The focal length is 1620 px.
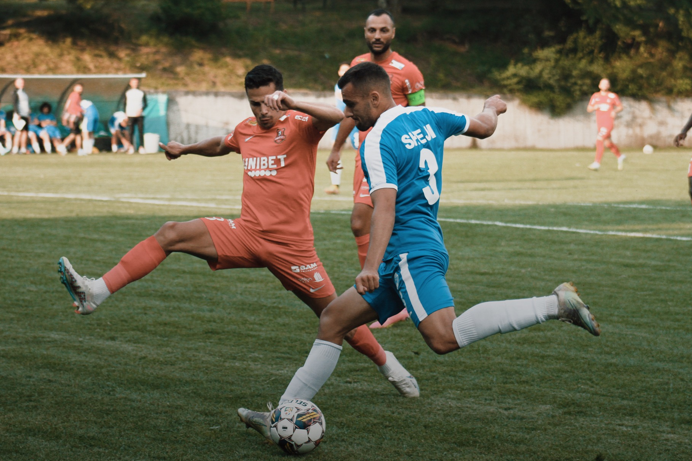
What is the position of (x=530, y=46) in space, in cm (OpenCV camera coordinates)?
(905, -902, 7940)

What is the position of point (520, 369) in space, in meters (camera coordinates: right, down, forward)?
(1.10, 0.88, 10.23)

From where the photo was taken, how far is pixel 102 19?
70629 millimetres

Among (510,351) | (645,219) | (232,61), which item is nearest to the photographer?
(510,351)

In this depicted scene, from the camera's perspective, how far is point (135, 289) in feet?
46.8

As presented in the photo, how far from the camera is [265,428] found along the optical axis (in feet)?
25.3

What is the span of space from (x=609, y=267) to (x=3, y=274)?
20.9 ft

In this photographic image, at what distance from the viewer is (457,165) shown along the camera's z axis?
44.6 m

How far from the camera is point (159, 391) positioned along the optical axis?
9.02 metres

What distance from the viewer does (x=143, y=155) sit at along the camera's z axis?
48593 mm

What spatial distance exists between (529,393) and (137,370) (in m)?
2.35

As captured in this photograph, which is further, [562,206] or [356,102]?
[562,206]

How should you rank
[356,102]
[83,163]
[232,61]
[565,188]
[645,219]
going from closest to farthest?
1. [356,102]
2. [645,219]
3. [565,188]
4. [83,163]
5. [232,61]

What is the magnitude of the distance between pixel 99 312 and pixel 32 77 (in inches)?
1617

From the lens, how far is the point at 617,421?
849 centimetres

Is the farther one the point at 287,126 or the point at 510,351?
the point at 510,351

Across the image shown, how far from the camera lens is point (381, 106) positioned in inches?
301

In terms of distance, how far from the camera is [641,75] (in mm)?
71612

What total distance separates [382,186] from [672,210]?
20155 mm

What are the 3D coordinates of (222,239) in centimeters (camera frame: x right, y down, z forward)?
(-69, 5, 906)

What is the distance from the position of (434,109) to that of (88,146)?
43.0 metres

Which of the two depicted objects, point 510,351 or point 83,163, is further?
point 83,163

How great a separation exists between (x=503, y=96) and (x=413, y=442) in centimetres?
6233
